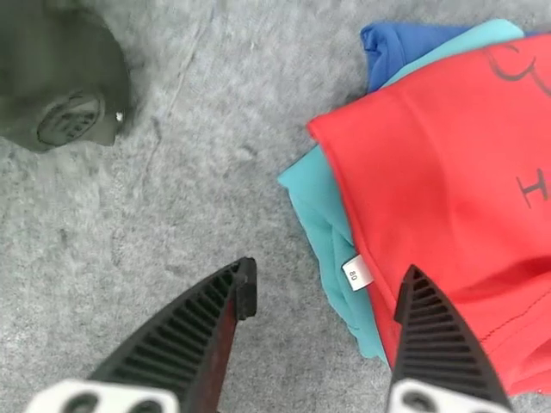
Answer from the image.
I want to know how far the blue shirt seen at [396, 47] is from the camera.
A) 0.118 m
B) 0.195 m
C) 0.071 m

B

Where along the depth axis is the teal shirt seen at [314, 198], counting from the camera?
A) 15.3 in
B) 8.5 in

B

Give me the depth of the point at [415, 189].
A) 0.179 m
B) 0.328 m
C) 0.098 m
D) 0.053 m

A

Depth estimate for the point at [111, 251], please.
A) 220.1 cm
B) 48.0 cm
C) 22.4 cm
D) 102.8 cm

C

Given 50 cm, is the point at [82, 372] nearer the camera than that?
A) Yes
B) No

A

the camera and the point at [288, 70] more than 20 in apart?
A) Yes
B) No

B

